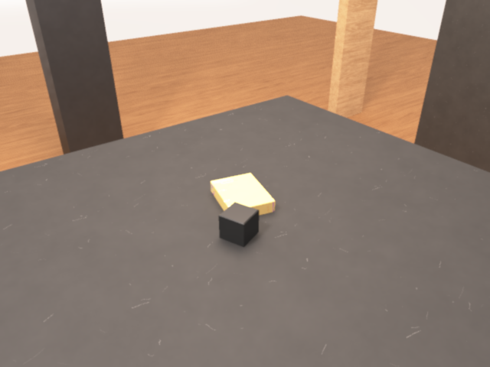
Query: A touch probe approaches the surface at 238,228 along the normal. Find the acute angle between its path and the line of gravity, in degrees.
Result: 90
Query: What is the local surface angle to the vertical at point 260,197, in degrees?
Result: 90
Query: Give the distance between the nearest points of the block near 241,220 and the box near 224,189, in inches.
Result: 0.3
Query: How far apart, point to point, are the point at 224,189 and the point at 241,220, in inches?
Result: 5.3
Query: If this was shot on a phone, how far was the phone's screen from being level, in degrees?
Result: 60
